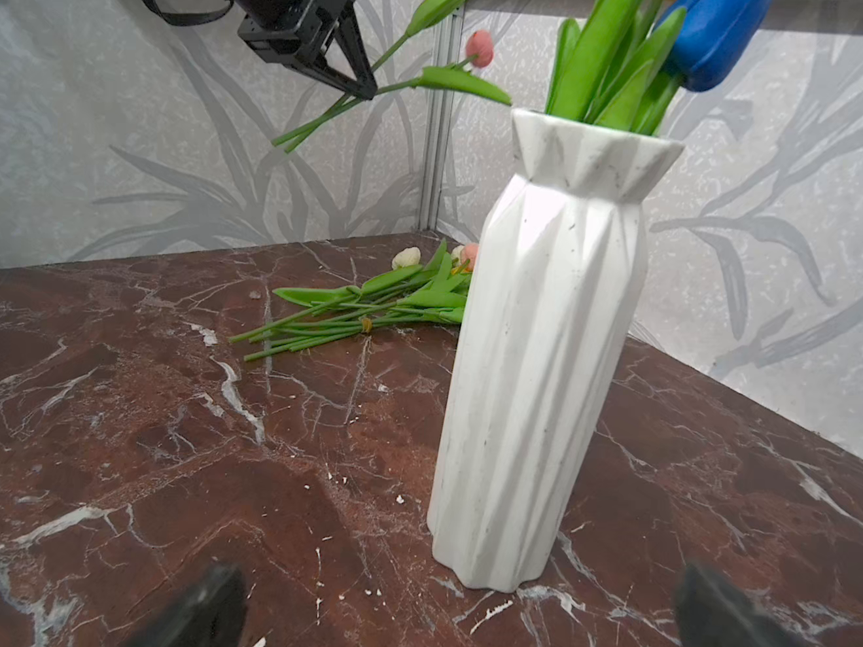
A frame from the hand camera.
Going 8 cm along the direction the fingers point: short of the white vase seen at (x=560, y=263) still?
Yep
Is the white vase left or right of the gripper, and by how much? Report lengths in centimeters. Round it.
right: 4
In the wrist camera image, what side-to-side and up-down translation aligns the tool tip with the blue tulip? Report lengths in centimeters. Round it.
right: 10 / up: 11
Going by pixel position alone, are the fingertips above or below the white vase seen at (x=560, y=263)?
Below
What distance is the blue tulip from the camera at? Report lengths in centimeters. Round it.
16
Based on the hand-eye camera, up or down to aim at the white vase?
up
